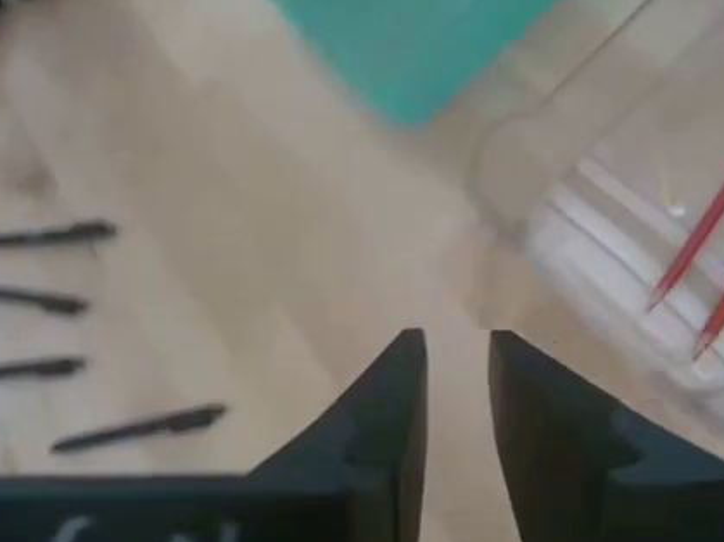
Which object has the greater depth, the spot at pixel (237, 78) or the spot at pixel (707, 261)?
spot at pixel (237, 78)
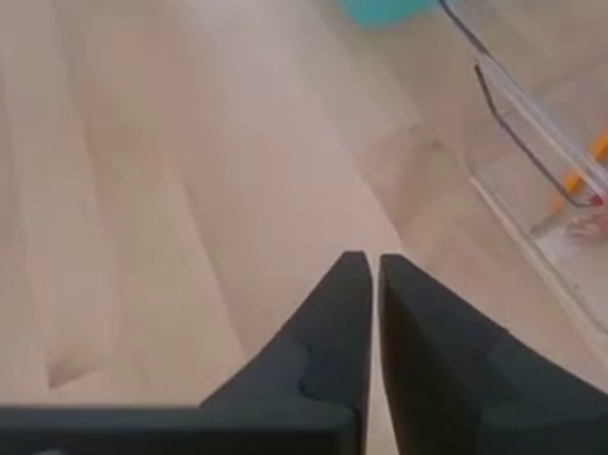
Which object has the greater depth, the spot at pixel (296, 294) or the spot at pixel (377, 47)?
spot at pixel (377, 47)
